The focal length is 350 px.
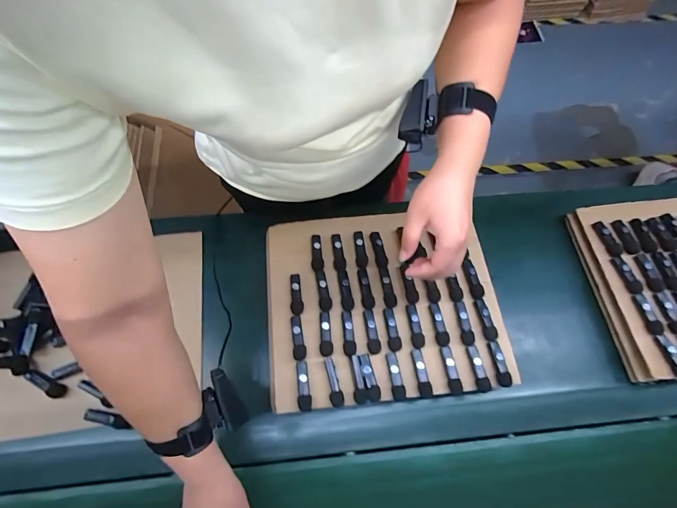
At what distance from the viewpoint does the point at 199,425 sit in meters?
0.381

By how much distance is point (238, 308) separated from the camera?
2.148 ft

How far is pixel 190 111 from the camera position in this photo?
0.250 m

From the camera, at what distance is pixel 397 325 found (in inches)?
20.98

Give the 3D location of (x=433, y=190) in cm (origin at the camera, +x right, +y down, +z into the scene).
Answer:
(10.1, -6.8, 37.5)

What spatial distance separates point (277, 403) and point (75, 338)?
0.910 ft

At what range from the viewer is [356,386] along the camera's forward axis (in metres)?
0.489

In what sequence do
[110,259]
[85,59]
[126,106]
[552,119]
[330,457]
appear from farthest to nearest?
[552,119] > [330,457] > [110,259] > [126,106] > [85,59]

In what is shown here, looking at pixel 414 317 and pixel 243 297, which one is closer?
pixel 414 317

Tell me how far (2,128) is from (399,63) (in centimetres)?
26.5

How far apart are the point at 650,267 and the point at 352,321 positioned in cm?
50.3

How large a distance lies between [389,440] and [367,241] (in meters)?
0.309

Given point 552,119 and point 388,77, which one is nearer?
point 388,77

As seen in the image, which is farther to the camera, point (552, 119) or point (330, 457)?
point (552, 119)

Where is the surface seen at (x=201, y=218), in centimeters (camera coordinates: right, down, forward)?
(-25.1, -6.5, 64.7)

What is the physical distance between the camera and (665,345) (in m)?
0.529

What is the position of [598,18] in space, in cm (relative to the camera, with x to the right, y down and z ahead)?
(133.4, -121.1, 180.8)

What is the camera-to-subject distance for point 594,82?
1.814m

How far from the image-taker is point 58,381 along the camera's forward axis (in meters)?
0.522

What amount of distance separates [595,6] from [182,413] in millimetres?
2500

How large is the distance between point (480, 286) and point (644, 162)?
1538mm

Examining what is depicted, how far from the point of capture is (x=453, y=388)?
1.620ft

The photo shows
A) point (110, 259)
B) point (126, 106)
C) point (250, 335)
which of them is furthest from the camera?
point (250, 335)
